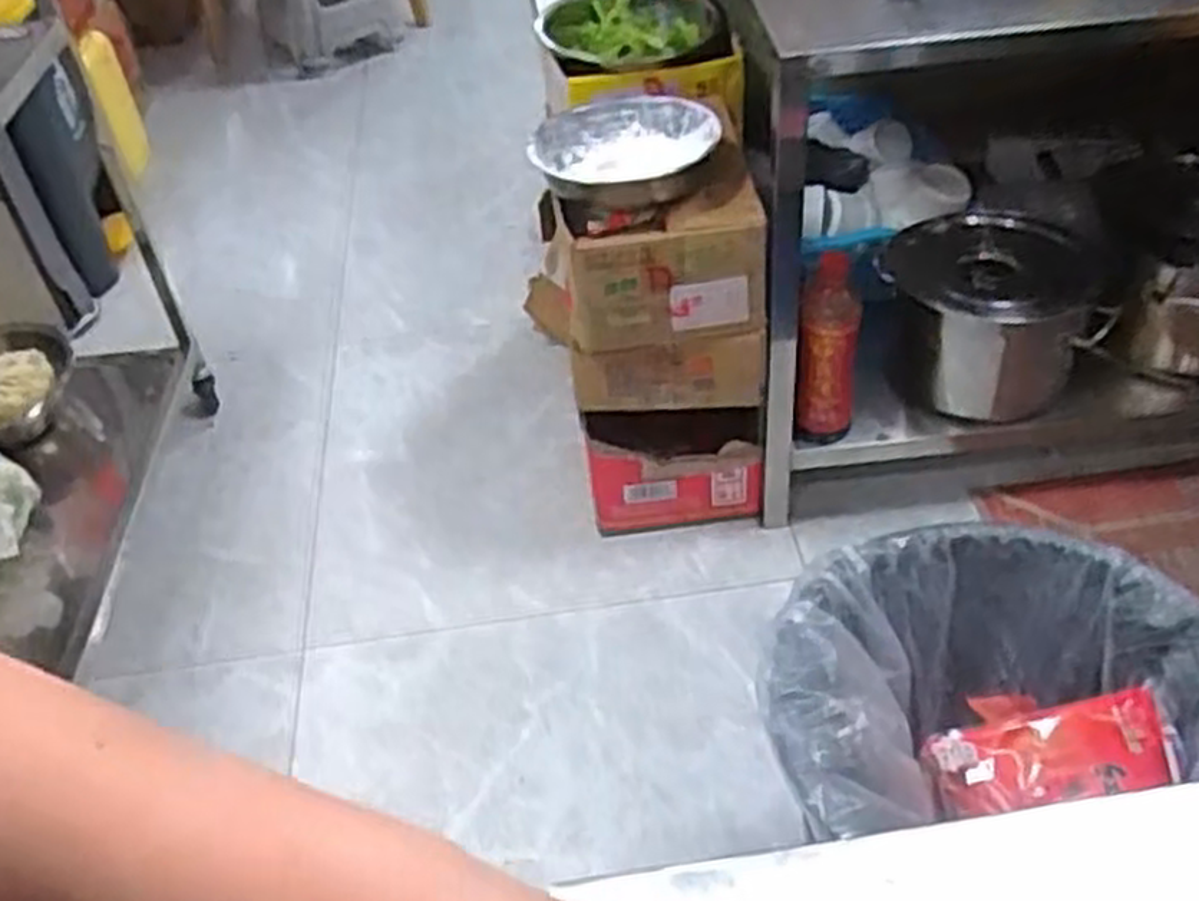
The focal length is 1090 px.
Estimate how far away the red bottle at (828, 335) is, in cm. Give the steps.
Opposite edges: (835, 250), (823, 443)
True size ≈ 29.2 cm
Apparent size = sqrt((835 - 823)^2 + (443 - 250)^2) = 193 px
Distance from the camera = focal length * true size / apparent size = 1090 * 29.2 / 193 = 164.9 cm
